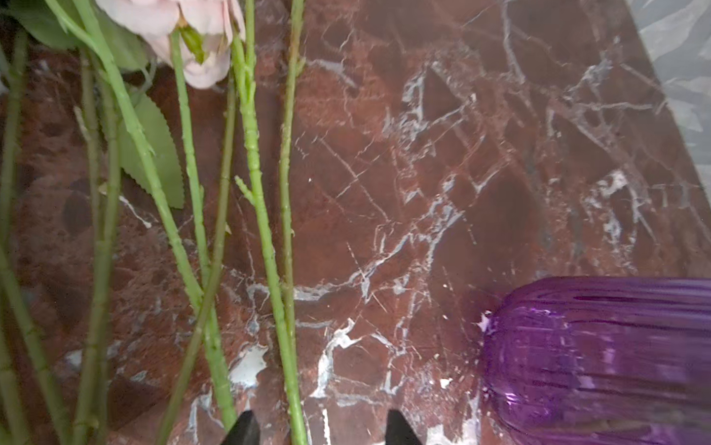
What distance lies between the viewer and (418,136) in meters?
0.24

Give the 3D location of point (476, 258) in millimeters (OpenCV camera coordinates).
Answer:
(83, 24, 242)

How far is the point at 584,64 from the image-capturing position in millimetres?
387

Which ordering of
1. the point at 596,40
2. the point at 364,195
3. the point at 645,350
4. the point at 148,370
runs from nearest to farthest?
1. the point at 148,370
2. the point at 645,350
3. the point at 364,195
4. the point at 596,40

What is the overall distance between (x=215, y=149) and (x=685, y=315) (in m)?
0.22

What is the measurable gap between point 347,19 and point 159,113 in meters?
0.15

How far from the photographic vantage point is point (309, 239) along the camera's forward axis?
0.18m

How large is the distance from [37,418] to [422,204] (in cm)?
21.9

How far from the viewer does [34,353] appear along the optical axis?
0.10m

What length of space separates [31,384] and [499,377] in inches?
9.06

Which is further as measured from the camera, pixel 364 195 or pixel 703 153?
pixel 703 153

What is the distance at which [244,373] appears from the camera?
0.494ft

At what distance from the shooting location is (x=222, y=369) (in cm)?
12.4

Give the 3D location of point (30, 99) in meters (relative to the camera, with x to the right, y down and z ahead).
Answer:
(-0.146, -0.052, 0.137)

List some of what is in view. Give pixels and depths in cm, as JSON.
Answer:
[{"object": "purple ribbed vase", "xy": [644, 381], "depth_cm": 15.6}]

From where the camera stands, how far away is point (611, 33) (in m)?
0.44

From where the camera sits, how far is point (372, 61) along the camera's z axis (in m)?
0.24

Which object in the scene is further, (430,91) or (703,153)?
(703,153)
